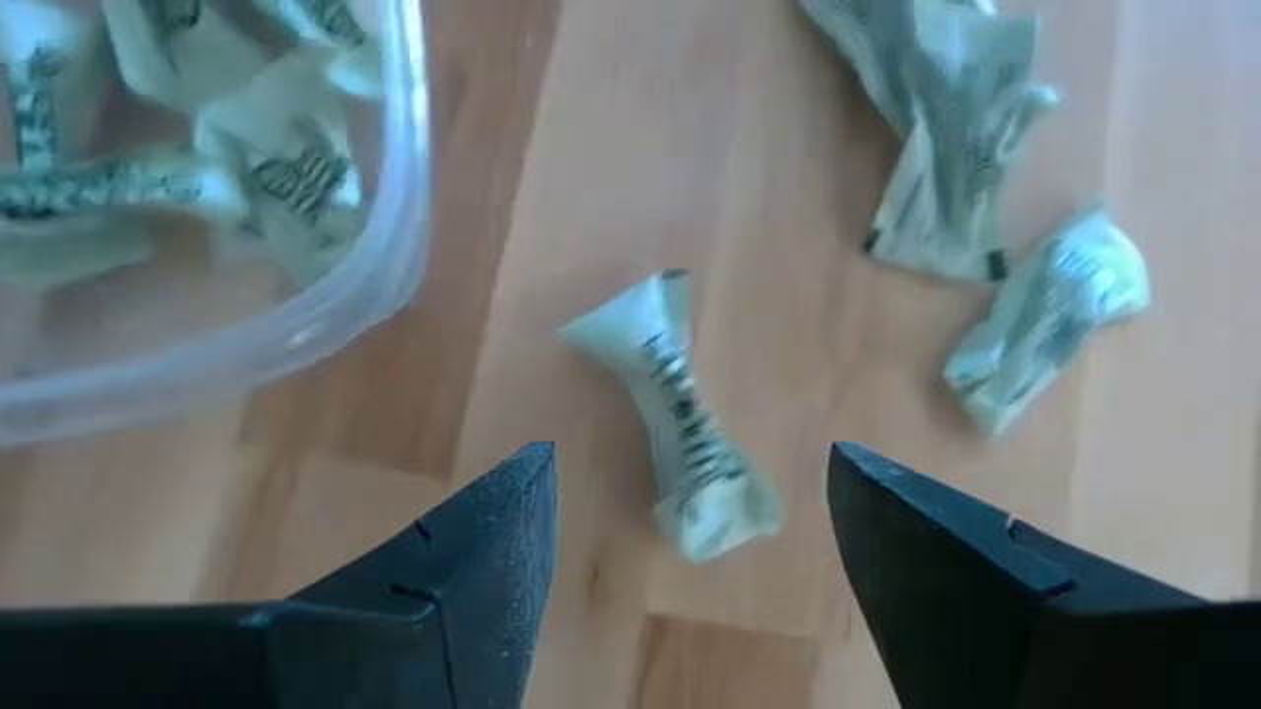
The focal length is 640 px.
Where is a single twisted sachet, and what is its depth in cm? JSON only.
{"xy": [678, 434], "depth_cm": 12.7}
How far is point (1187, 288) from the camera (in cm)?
15.1
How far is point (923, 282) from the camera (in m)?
0.145
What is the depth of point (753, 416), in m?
0.138
